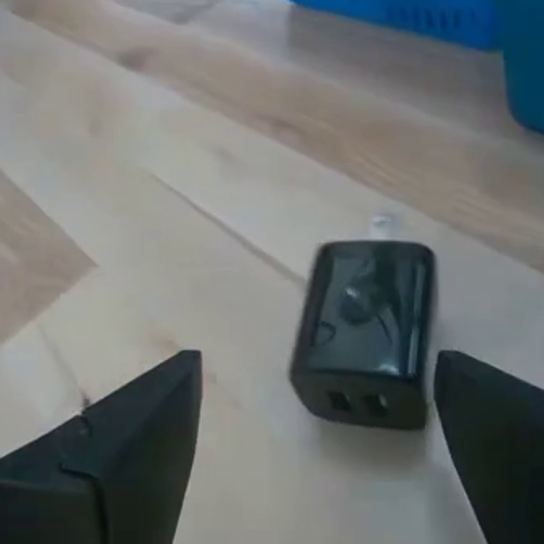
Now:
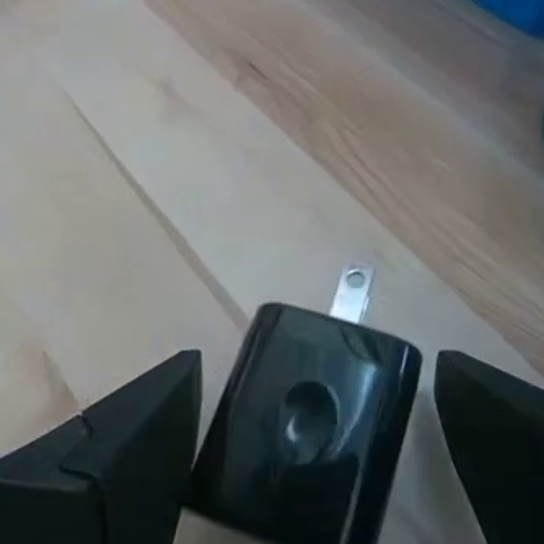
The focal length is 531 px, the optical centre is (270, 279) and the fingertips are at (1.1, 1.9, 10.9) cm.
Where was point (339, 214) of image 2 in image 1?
[367, 203]
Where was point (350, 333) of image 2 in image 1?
[382, 248]
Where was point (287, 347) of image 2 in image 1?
[342, 267]
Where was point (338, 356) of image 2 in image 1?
[377, 263]
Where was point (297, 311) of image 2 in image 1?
[344, 245]
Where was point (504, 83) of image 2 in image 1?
[472, 88]
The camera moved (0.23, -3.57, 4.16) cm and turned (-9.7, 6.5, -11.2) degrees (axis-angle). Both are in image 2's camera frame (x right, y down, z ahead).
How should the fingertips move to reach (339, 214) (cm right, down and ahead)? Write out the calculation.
In image 1: (367, 203)
Lens distortion: small
Without the rotation = (367, 203) rotated by (9.7, -6.5, 11.2) degrees = (330, 126)
Shift in y = 126 − 214 = -88 px
Pixels from centre = 126 − 279 = -153 px
Depth = (focal length × move down − pixels from centre × move ahead) / shift = (531 × (-3.57) − (-153) × 4.16) / (-88) = (-1895.67 − (-636.48)) / (-88) = -1259.19 / (-88) = 14.3 cm
Right of the camera = (x − centre x) × depth / focal length = (339 − 270) × 14.3 / 531 = 1.9 cm
Down from the camera = (y − centre y) × depth / focal length = (214 − 279) × 14.3 / 531 = -1.8 cm
Offset = (right, down, depth) − fingertips = (1.9, -1.8, 14.3) − (1.1, 1.9, 10.9) = (0.8, -3.7, 3.4) cm
Between the fingers? no
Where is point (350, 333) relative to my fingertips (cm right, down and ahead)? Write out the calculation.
In image 1: (382, 248)
Lens distortion: small
Without the rotation = (382, 248) rotated by (9.7, -6.5, 11.2) degrees = (335, 175)
Shift in y = 175 − 333 = -158 px
Pixels from centre = 175 − 279 = -104 px
Depth = (focal length × move down − pixels from centre × move ahead) / shift = (531 × (-3.57) − (-104) × 4.16) / (-158) = (-1895.67 − (-432.64)) / (-158) = -1463.03 / (-158) = 9.3 cm
Right of the camera = (x − centre x) × depth / focal length = (350 − 270) × 9.3 / 531 = 1.4 cm
Down from the camera = (y − centre y) × depth / focal length = (333 − 279) × 9.3 / 531 = 0.9 cm
Offset = (right, down, depth) − fingertips = (1.4, 0.9, 9.3) − (1.1, 1.9, 10.9) = (0.3, -1.0, -1.6) cm
Between the fingers? maybe
